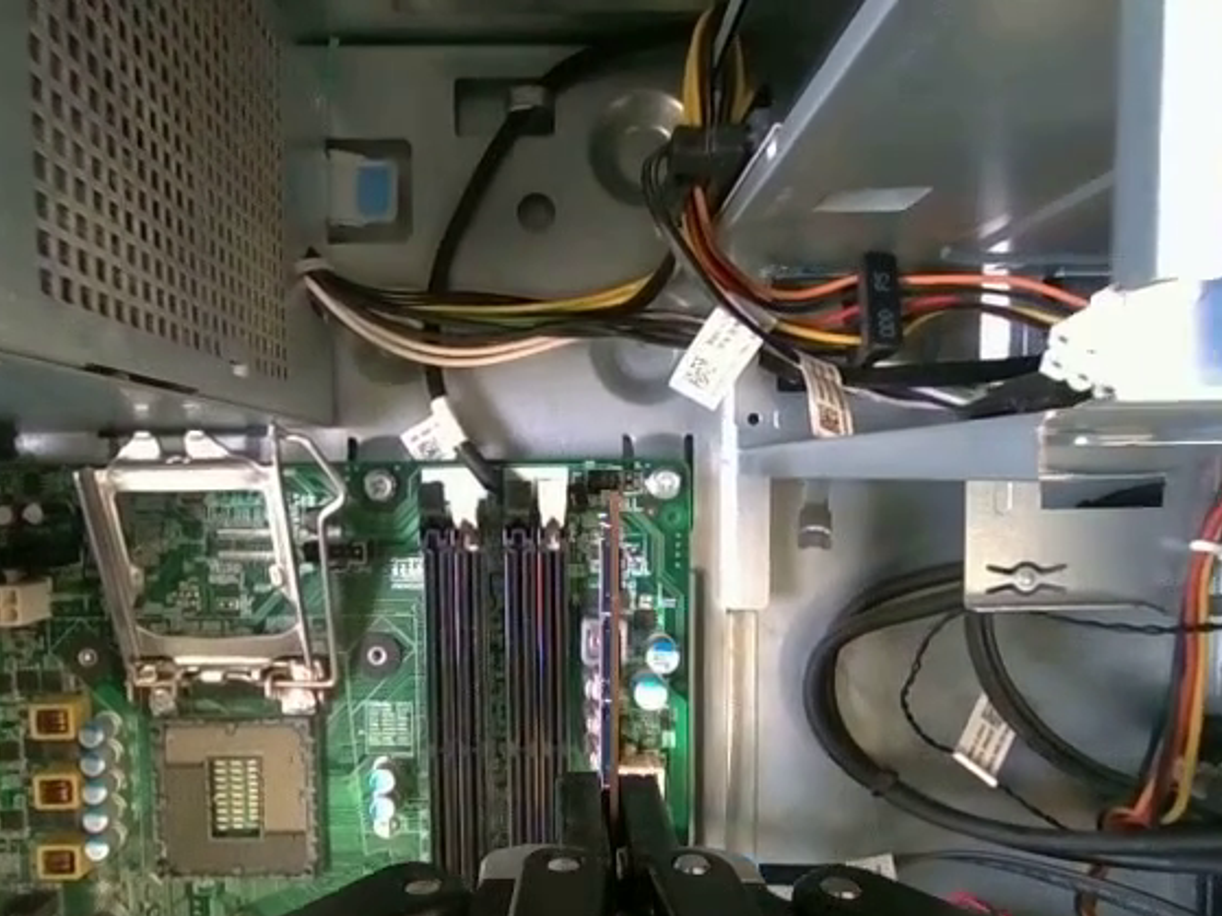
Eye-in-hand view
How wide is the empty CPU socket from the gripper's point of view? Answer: 0.039 m
